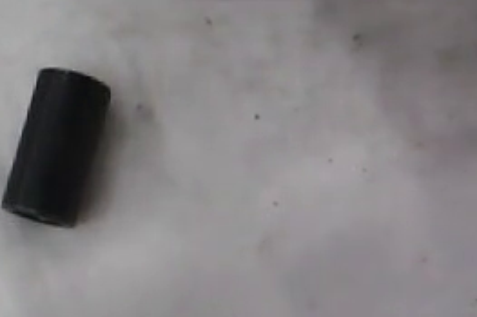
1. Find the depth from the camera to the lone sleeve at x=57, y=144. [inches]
Estimated at 7.8 inches.
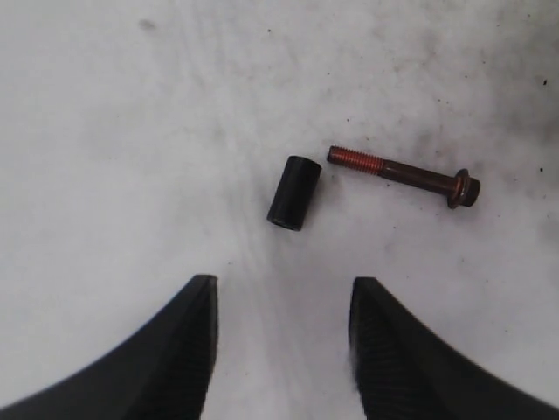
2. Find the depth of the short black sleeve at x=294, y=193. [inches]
Estimated at 8.0 inches.
